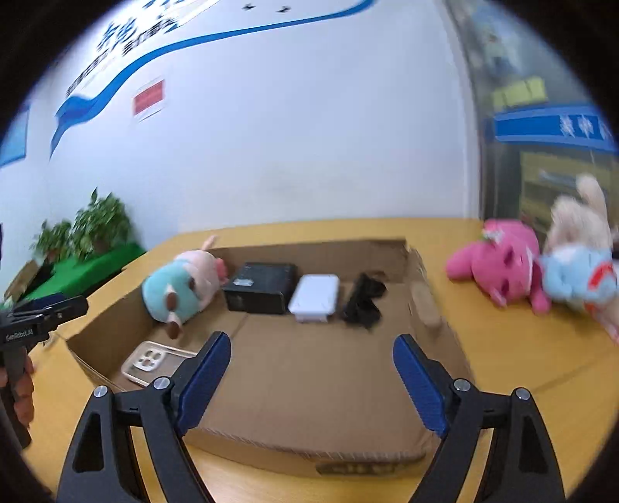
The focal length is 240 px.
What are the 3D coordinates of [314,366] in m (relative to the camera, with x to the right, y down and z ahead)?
(0.003, 0.115, 0.260)

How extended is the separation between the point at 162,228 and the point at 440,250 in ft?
4.001

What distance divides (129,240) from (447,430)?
4.999 ft

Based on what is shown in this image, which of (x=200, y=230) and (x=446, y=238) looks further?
(x=200, y=230)

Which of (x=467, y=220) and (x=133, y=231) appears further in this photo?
(x=133, y=231)

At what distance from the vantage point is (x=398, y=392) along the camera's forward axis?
209mm

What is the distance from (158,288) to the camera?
0.302 m

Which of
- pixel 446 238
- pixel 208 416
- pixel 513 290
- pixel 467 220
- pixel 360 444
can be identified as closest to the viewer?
pixel 360 444

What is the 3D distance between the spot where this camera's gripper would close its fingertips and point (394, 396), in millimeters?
148

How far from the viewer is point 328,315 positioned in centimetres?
32.3

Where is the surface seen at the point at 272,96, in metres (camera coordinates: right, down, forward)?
(-0.150, -0.656, 0.736)

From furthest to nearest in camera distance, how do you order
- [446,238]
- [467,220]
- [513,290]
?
1. [467,220]
2. [446,238]
3. [513,290]

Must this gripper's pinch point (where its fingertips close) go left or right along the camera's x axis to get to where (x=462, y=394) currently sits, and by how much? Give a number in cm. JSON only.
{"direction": "right", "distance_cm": 5.0}

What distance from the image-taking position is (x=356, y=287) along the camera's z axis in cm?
37.1

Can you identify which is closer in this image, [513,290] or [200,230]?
[513,290]

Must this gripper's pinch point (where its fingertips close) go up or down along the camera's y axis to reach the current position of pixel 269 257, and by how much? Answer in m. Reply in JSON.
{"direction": "up", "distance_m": 0.054}

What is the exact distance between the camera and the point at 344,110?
736 mm

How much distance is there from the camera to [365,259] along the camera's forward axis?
0.421 metres

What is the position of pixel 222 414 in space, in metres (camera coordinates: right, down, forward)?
(-0.093, 0.153, 0.200)

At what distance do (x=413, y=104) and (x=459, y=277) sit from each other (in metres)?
0.700

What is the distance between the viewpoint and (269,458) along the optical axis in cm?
11.7

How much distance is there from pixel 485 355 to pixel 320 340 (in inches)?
8.76

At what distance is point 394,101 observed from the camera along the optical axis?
2.263ft

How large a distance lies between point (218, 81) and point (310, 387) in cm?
110.0

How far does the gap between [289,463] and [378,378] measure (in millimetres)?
143

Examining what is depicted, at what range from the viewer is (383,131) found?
75.1 centimetres

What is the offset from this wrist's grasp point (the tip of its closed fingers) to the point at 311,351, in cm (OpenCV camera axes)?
(-0.2, 6.8, 15.3)
